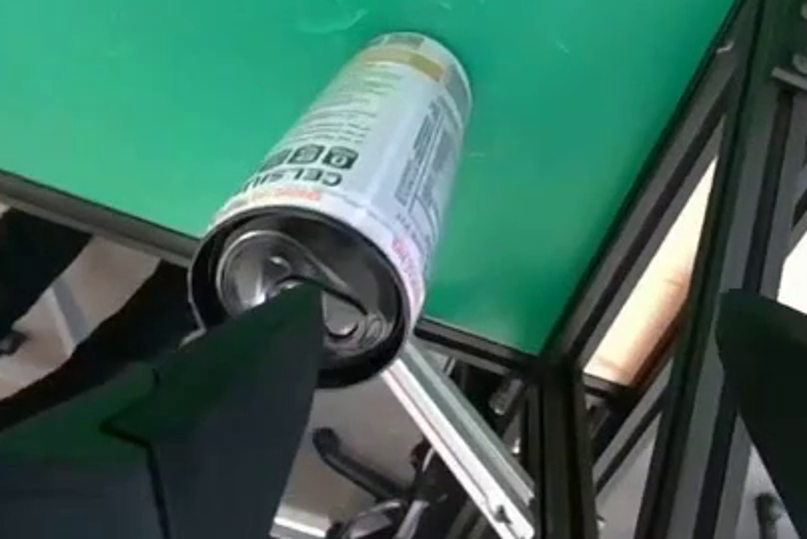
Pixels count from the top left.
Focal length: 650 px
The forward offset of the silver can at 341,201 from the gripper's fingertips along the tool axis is 5 cm.
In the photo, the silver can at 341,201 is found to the left of the gripper.
